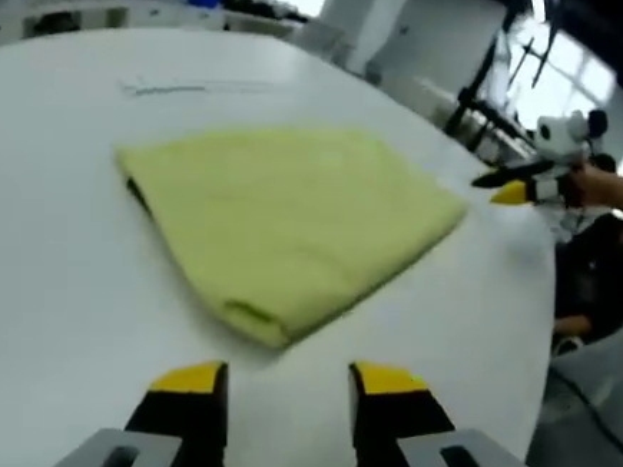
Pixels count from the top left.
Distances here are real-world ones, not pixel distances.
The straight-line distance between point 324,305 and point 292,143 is 216mm.
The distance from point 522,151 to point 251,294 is 2249mm.
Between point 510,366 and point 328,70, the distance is 847mm.
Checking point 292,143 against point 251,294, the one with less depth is point 251,294.
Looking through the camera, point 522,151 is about 1708mm away.
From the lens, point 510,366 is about 208mm away.
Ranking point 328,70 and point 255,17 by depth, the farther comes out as point 255,17.
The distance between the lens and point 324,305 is 181mm.
